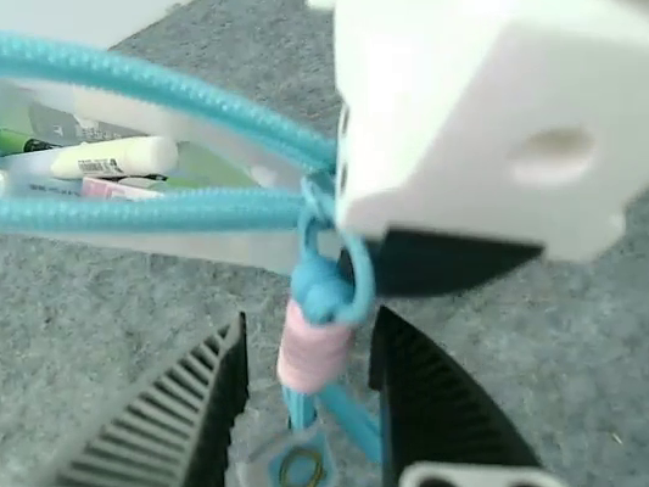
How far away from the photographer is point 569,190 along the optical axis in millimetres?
65

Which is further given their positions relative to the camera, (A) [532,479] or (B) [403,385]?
(B) [403,385]

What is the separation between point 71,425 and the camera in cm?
22.8

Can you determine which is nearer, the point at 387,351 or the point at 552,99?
the point at 552,99

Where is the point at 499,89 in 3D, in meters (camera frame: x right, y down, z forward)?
(0.016, -0.015, 0.052)

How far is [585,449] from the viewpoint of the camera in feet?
0.58

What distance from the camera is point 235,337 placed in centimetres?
11.6

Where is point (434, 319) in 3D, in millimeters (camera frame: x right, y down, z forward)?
(42, 29, 213)

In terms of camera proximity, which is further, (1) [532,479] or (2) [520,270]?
(2) [520,270]

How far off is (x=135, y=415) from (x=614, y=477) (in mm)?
151

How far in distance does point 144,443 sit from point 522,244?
0.208 ft

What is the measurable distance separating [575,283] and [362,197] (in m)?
0.16

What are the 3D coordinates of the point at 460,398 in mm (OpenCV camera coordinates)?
(23, 27, 96)

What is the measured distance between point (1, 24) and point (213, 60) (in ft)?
0.48

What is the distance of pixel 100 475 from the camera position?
7.8cm

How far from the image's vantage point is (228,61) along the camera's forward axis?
0.34 meters

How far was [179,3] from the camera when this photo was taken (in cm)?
39.8

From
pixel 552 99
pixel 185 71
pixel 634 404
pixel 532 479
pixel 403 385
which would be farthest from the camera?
pixel 185 71

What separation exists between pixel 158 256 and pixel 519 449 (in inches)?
8.41

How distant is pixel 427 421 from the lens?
0.293 feet

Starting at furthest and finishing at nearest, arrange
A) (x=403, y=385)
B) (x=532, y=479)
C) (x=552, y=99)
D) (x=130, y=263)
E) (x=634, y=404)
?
(x=130, y=263) > (x=634, y=404) > (x=403, y=385) > (x=532, y=479) > (x=552, y=99)

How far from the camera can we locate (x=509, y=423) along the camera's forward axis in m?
0.09

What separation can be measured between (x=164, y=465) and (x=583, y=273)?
0.18 meters
